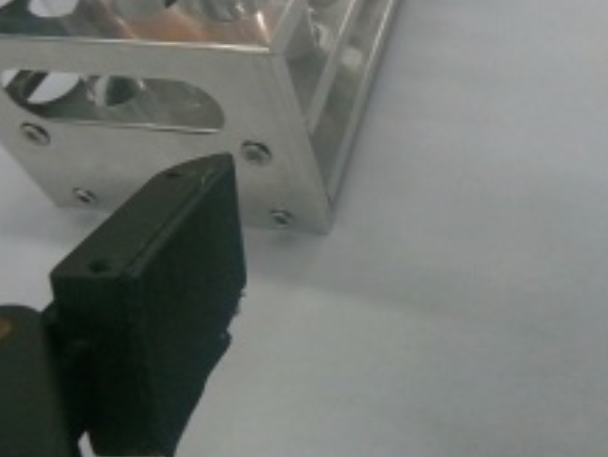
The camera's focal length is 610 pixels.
Which is the more faraway one, the spot at pixel (x=553, y=183) or the spot at pixel (x=533, y=51)?
Answer: spot at pixel (x=533, y=51)
From where this photo was taken, how far away is the spot at pixel (x=211, y=315)? Give it in centimetres. Number only.
Answer: 9.2
The spot at pixel (x=603, y=405) is how far from the camera? Give it in centimetres. Number only.
Answer: 14.7
what depth is the spot at pixel (x=287, y=29) at
Give it in centimetres. Number only.
Answer: 14.8
